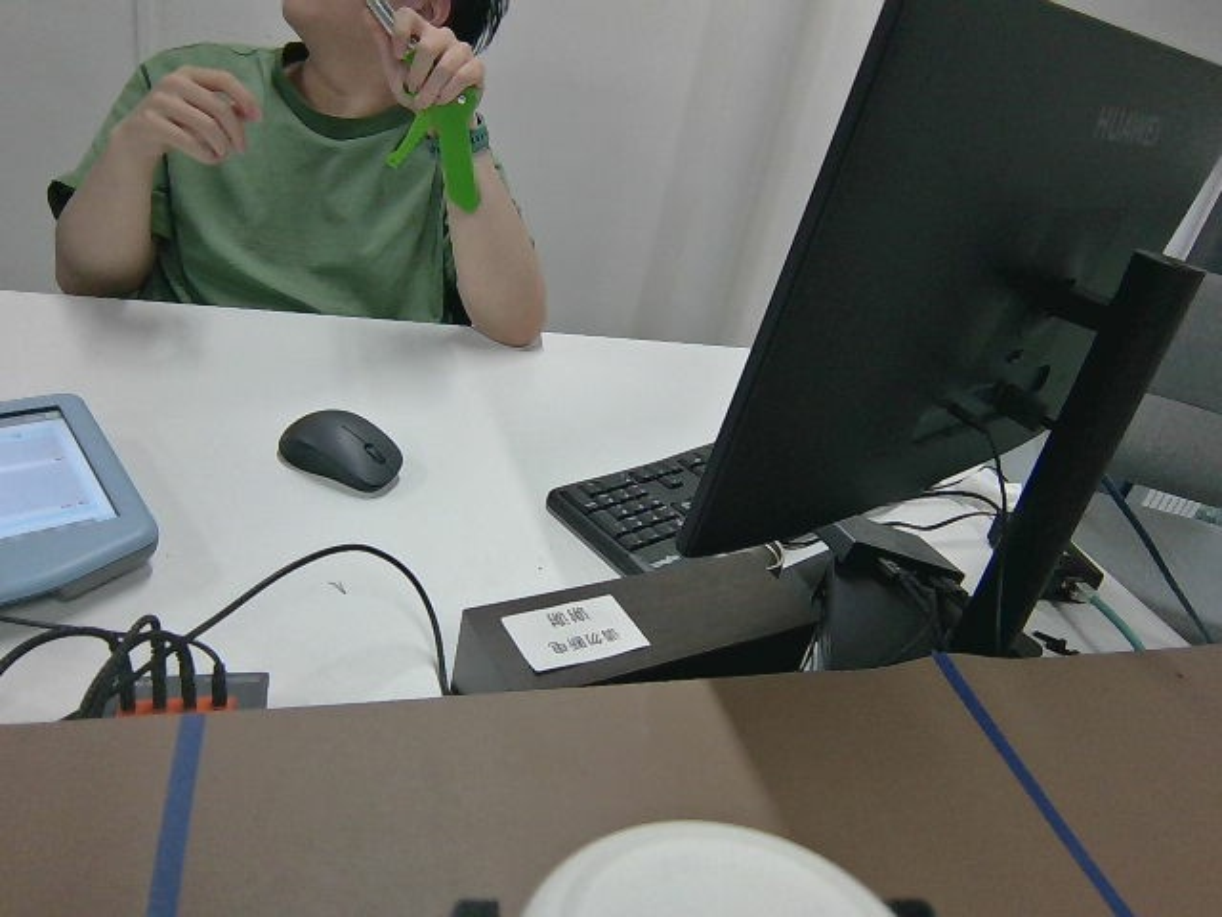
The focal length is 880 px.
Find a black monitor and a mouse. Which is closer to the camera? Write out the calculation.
Black monitor: at (1024, 144), depth ≈ 46.6 cm
Mouse: at (340, 447), depth ≈ 73.3 cm
Depths: 46.6 < 73.3
Answer: black monitor
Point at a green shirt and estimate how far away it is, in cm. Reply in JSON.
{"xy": [302, 224], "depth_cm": 101.2}
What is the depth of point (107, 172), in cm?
84.5
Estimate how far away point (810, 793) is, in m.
0.418
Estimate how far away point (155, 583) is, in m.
0.592
